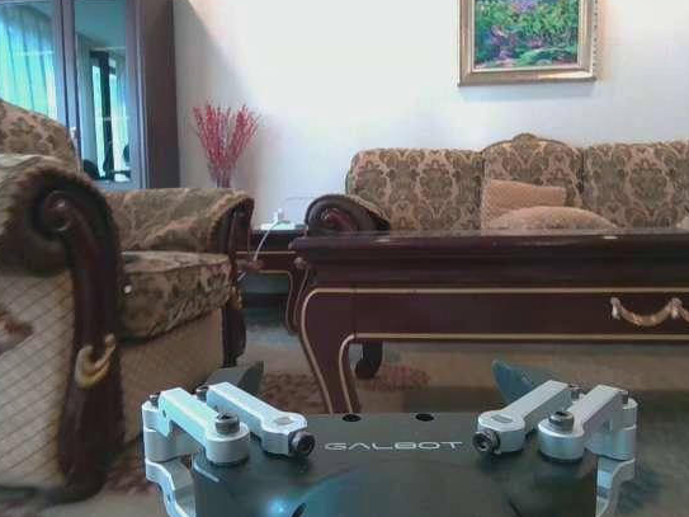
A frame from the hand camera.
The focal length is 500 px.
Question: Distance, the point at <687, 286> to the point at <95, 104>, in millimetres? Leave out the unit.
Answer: 3112

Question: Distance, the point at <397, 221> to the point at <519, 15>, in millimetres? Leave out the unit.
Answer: 1482

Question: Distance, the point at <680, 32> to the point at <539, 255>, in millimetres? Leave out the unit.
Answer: 2811

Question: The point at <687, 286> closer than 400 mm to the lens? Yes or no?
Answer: No

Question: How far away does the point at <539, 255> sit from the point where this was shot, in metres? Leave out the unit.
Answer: 0.951

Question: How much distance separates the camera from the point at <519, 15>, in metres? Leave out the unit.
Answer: 2.968

